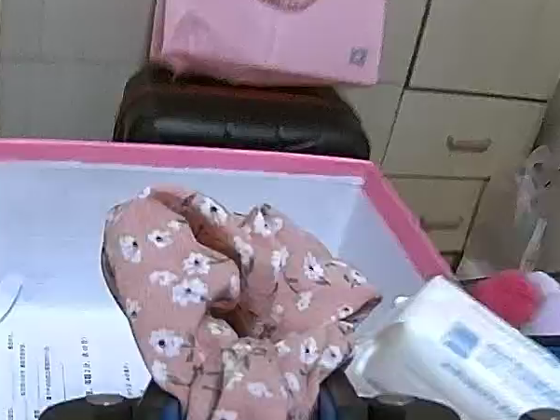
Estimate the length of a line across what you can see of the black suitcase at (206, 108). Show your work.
Real size: about 34.4 cm
Edge pixels: (121, 102), (357, 120)
Apparent size = sqrt((357 - 121)^2 + (120 - 102)^2) = 237 px
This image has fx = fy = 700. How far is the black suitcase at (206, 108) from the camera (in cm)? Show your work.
Depth = focal length * real size / apparent size = 700 * 34.4 / 237 = 101.6 cm
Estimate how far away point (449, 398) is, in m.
0.16
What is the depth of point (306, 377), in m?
0.13
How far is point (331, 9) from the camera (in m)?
0.96
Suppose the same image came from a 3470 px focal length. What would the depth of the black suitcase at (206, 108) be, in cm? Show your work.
Depth = focal length * real size / apparent size = 3470 * 34.4 / 237 = 503.7 cm
